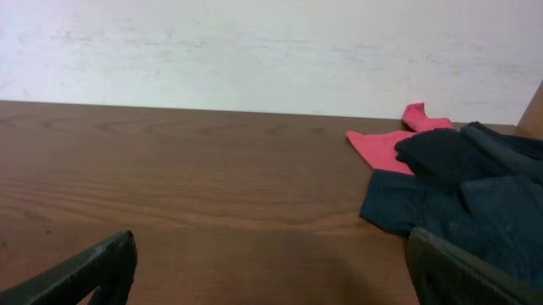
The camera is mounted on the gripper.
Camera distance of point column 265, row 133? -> Roughly 0.533 m.
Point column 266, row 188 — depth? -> Roughly 0.391 m.
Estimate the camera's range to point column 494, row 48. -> Roughly 0.530 m.
